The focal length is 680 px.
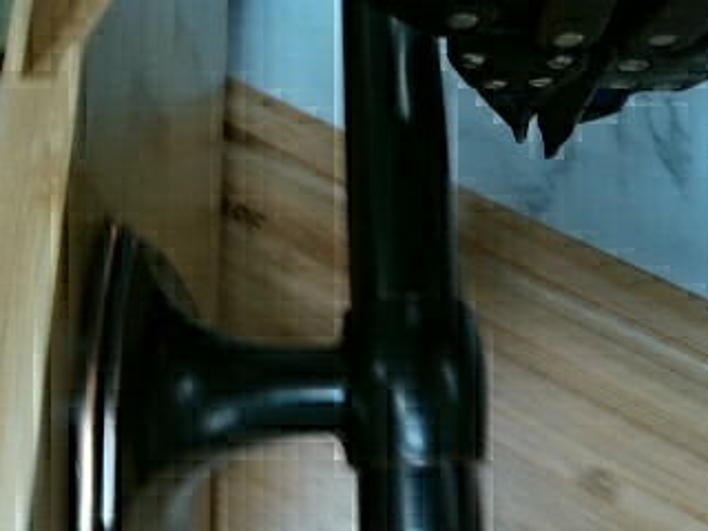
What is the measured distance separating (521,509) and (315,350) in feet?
0.294

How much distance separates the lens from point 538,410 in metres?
0.186

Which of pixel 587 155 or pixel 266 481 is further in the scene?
pixel 587 155

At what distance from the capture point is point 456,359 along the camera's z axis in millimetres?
118

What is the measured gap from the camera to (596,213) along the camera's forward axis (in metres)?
0.222

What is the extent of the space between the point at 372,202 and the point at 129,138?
0.048m

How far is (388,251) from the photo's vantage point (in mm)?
124

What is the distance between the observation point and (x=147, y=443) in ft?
0.349

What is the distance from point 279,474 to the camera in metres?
0.184

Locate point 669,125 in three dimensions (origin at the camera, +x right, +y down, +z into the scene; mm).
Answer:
(110, -49, 231)

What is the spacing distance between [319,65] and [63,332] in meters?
0.159

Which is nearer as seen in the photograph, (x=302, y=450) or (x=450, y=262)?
(x=450, y=262)

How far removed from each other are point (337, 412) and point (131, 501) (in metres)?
0.034

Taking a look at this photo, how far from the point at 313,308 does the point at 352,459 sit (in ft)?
0.278

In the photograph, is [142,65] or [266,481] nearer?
[142,65]

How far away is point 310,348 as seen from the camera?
123mm

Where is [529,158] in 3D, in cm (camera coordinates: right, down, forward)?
(6.0, -3.7, 23.1)

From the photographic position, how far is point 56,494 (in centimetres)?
9.5

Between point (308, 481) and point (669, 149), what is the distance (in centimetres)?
16.1

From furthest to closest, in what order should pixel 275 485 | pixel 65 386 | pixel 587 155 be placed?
pixel 587 155, pixel 275 485, pixel 65 386

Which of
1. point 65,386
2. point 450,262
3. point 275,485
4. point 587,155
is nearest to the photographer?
point 65,386

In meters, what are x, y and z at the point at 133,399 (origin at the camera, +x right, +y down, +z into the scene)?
(-0.033, 0.020, 0.106)

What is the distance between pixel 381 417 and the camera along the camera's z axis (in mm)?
114
